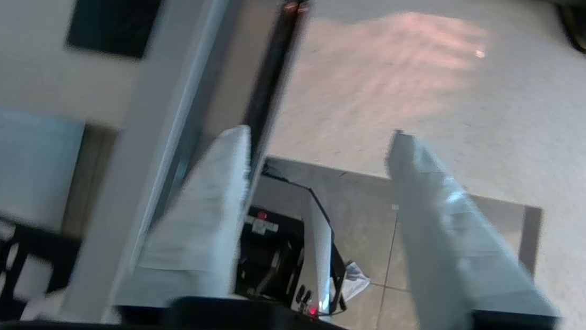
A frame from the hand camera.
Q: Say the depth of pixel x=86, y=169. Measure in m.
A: 1.407 m
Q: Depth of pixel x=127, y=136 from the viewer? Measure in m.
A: 0.192 m
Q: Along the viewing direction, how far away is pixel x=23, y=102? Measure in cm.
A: 49.6 cm
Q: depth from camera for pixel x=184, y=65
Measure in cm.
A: 19.4 cm
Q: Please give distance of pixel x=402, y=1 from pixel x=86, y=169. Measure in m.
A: 1.406 m
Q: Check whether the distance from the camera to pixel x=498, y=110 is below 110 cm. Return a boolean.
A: true
